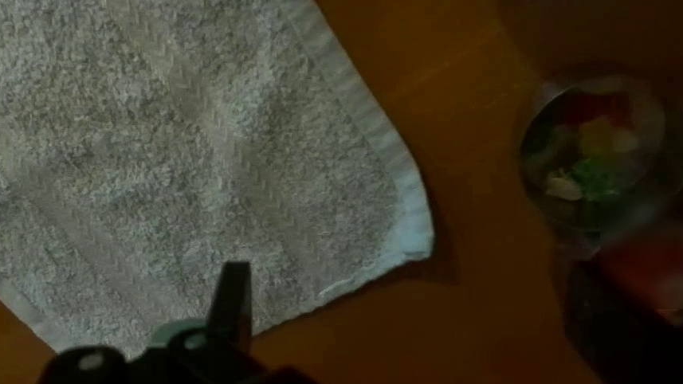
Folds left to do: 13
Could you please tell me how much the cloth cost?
I'm sorry, but I can't tell its price from the photo.
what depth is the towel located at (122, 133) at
27.3 centimetres
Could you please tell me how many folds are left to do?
13 folds
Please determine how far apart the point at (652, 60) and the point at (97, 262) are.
27.8 centimetres
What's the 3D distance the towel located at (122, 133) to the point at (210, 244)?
7.0 centimetres
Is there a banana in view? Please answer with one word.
No
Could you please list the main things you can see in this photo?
A towel, a wooden-looking surface, a round see-through object with colourful contents, and dark gripper parts.
